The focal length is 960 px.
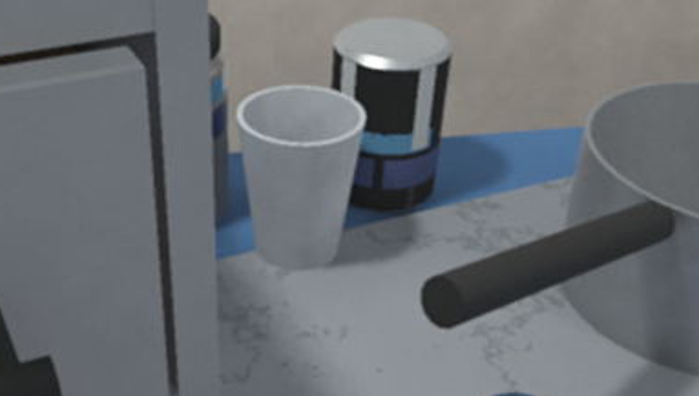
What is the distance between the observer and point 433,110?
616mm

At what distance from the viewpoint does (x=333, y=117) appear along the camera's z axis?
587 millimetres

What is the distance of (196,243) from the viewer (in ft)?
0.854

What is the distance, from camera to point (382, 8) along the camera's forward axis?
99.9 centimetres

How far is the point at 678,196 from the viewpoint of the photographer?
652 mm

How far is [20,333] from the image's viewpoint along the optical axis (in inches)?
9.17

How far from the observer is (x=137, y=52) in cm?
24.2

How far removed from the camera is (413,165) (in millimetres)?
629

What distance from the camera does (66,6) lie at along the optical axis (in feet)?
0.695
